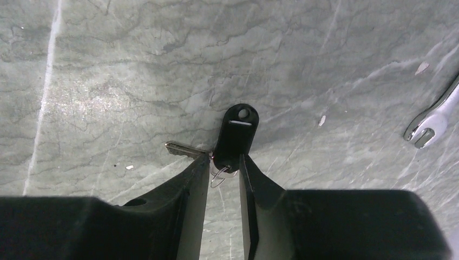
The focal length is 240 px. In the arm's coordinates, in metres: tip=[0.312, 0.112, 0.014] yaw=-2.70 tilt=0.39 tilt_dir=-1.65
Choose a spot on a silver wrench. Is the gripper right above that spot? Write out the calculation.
Silver wrench: pixel (426, 129)
Where the gripper would land: (223, 155)
Error right in the image: about 0.170 m
Error up in the image: about -0.006 m, ignoring height (the point only appears above the landing spot because of the viewpoint)
Image right, in the arm's axes = (cos(yaw), sin(yaw)) = (cos(-2.70), sin(-2.70)) = (-0.904, -0.427)
Image up, in the arm's axes = (-sin(yaw), cos(yaw)) = (0.427, -0.904)
Move = error right * image right + error up * image up = 0.170 * (-0.904, -0.427) + (-0.006) * (0.427, -0.904) = (-0.156, -0.067) m
Target = tip + move = (0.312, 0.112) + (-0.156, -0.067) = (0.156, 0.045) m
Length of the move = sqrt((-0.156)^2 + (-0.067)^2) = 0.170 m
Lined up (within 0.02 m)? 0.170 >= 0.02, so no
